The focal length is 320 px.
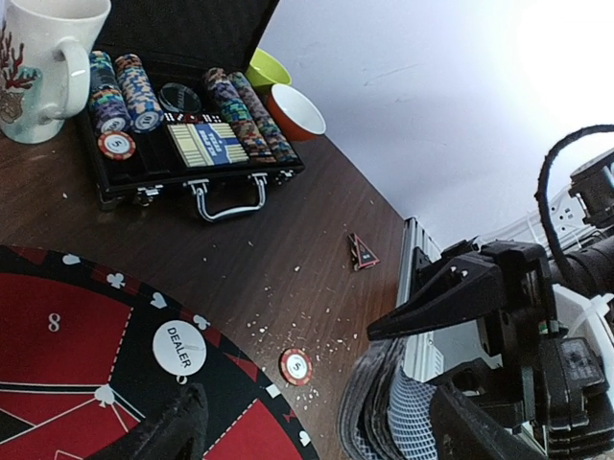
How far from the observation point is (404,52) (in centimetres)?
57.2

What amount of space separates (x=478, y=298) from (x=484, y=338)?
68mm

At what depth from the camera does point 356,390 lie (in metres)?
0.119

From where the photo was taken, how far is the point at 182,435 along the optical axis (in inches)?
2.95

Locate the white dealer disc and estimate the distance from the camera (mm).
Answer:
(179,347), 238 mm

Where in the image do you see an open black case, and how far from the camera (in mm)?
[182, 125], 339 mm

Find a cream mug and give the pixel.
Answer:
(43, 67)

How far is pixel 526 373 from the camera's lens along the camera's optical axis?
136 millimetres

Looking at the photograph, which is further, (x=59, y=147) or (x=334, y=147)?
(x=334, y=147)

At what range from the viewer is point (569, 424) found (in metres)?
0.067

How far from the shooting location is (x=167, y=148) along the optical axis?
31.9 cm

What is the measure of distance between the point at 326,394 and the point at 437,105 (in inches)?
23.27

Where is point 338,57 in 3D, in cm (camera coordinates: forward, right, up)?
(61.5, 4.6, 39.0)

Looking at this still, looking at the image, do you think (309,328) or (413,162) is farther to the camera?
(413,162)

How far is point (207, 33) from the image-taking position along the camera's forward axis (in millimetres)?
389

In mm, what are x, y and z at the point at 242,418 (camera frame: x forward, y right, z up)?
(244, -64, -154)

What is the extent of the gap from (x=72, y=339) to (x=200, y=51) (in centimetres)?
41.8

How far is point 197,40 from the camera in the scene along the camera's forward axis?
385mm

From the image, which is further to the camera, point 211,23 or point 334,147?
point 334,147

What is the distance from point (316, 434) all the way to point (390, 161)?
59.2 cm
